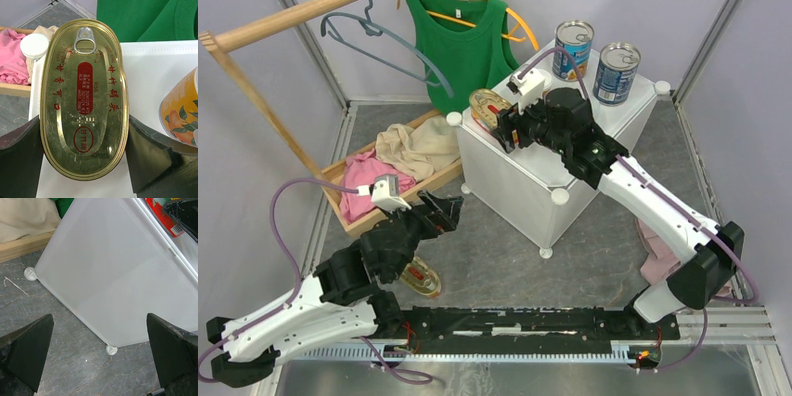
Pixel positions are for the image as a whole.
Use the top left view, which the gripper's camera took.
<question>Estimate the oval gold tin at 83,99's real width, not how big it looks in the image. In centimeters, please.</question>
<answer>About 6.9 centimeters.</answer>
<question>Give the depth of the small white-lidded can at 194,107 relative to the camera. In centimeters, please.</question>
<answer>About 12.0 centimeters.</answer>
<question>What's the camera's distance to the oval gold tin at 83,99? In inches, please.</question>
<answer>About 5.1 inches.</answer>
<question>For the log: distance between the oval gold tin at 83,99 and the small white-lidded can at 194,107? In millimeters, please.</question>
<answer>About 84 millimeters.</answer>
